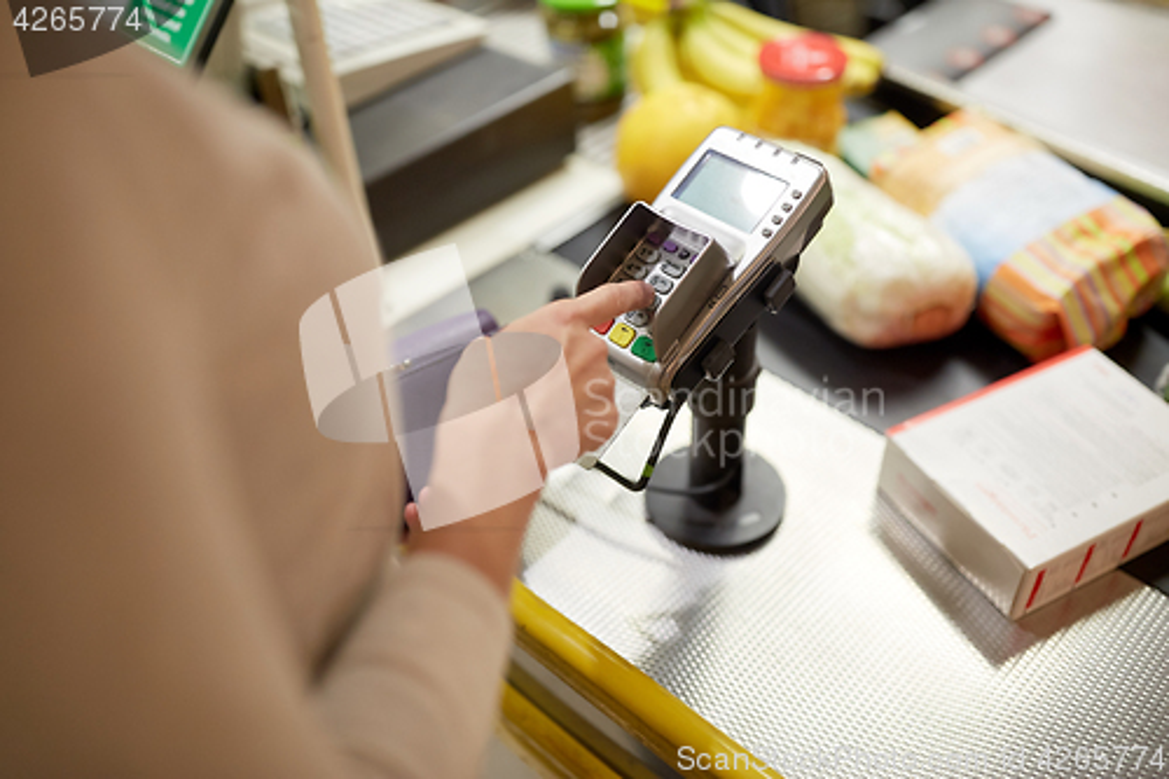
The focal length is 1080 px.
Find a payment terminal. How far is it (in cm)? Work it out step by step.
Location: (704, 267)
Endpoints: (588, 464), (779, 146)
Apparent size = √((779 - 588)² + (464 - 146)²) = 371 px
True size ≈ 17.6 cm
Distance from the camera = focal length × true size / apparent size = 1080 × 17.6 / 371 = 51.2 cm
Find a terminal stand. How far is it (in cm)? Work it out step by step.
Location: (718, 469)
Endpoints: (707, 550), (754, 326)
Apparent size = √((754 - 707)² + (550 - 326)²) = 229 px
True size ≈ 13.6 cm
Distance from the camera = focal length × true size / apparent size = 1080 × 13.6 / 229 = 64.1 cm
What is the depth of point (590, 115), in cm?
102.6
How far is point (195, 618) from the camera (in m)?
0.30
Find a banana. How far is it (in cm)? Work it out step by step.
Location: (718, 59)
Endpoints: (683, 26), (756, 94)
Apparent size = √((756 - 683)² + (94 - 26)²) = 100 px
True size ≈ 8.8 cm
Distance from the camera = focal length × true size / apparent size = 1080 × 8.8 / 100 = 95.0 cm
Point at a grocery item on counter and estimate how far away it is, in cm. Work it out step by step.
Location: (882, 267)
Endpoints: (786, 143), (948, 333)
Apparent size = √((948 - 786)² + (333 - 143)²) = 250 px
True size ≈ 16.3 cm
Distance from the camera = focal length × true size / apparent size = 1080 × 16.3 / 250 = 70.4 cm
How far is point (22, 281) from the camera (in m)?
0.28
